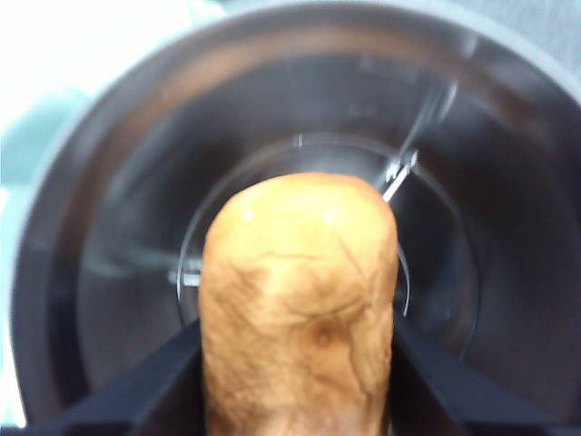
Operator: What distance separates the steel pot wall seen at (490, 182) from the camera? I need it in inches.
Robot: 5.0
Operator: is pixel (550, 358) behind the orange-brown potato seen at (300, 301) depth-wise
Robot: Yes.
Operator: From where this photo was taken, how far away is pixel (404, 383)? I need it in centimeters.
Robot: 9.0
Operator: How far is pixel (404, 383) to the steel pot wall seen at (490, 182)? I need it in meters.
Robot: 0.070
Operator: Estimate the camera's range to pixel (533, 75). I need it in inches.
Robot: 4.5
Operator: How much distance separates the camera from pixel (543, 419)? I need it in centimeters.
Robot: 6.7
